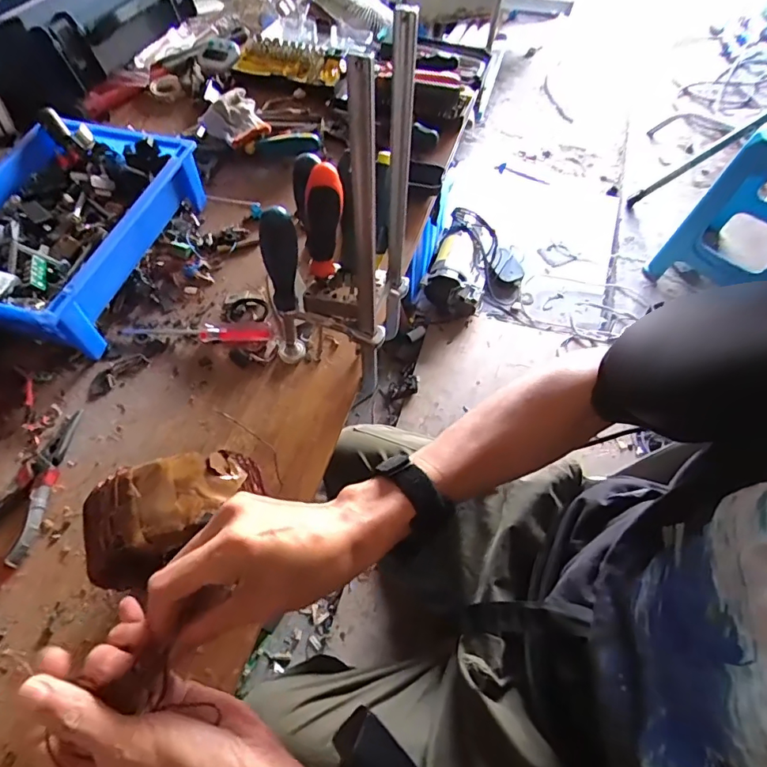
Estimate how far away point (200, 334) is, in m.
0.550
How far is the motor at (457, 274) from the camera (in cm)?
151.9
